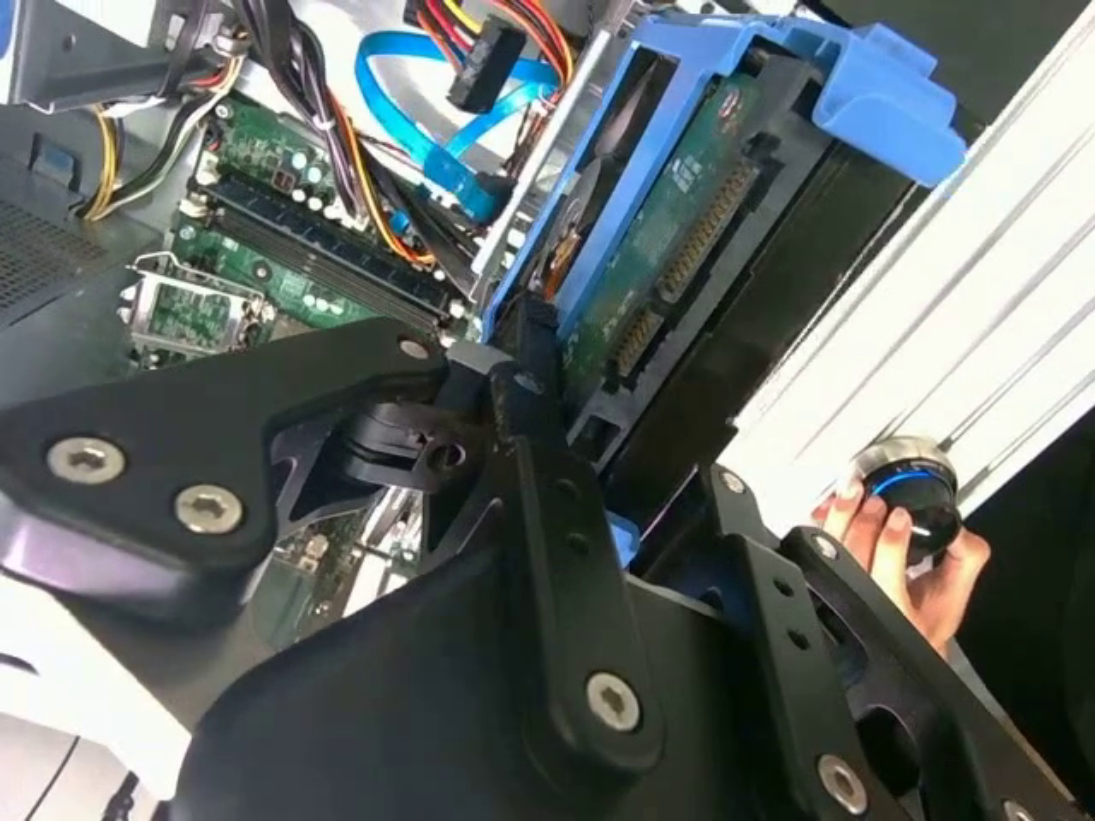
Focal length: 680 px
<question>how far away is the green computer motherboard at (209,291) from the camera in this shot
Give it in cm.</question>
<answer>37.6 cm</answer>
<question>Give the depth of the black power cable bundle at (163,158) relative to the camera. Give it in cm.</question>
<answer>34.9 cm</answer>
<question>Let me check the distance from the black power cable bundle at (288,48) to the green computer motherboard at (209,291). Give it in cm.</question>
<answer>16.2 cm</answer>
